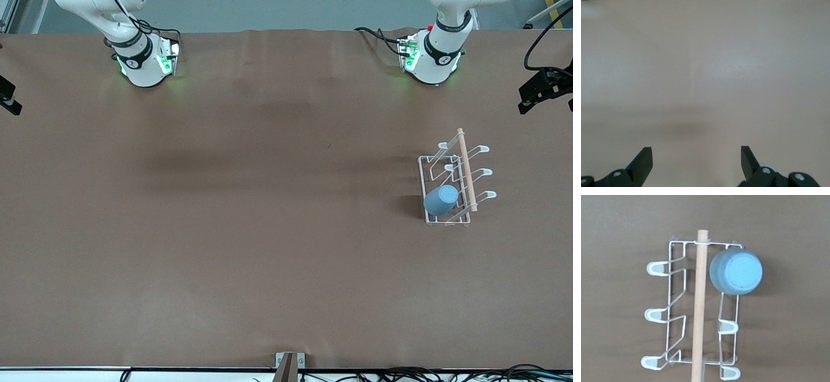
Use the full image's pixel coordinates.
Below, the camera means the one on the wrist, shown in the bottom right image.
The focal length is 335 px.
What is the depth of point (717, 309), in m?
0.635
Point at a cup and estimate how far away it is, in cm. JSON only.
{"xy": [736, 272], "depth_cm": 46.2}
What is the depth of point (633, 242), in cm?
62.1
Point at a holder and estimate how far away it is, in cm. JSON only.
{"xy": [677, 322], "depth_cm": 64.3}
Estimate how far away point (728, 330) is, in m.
0.479
